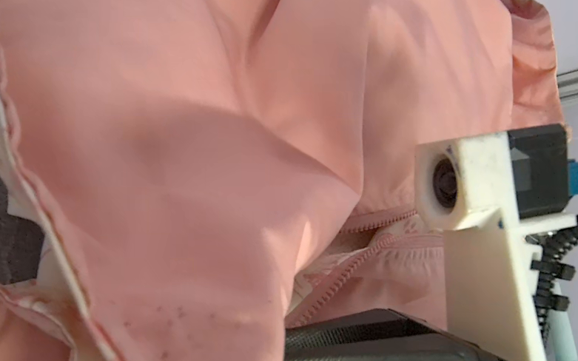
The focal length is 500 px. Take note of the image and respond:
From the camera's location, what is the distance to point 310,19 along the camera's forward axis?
0.931 feet

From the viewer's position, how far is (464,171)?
16.3 centimetres

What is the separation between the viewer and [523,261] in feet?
0.537

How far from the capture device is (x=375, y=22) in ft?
0.955

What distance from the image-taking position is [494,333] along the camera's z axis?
0.551ft

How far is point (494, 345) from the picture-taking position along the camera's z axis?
16.8 cm

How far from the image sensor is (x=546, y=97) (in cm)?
44.2

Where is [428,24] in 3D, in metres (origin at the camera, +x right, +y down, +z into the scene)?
(0.080, -0.082, 0.321)

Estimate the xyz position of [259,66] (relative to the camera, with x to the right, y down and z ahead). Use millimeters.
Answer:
(-17, -53, 273)

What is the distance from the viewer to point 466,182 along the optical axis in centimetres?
16.3

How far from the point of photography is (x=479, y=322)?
0.560ft

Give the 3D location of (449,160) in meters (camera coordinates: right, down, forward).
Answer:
(0.051, -0.004, 0.169)
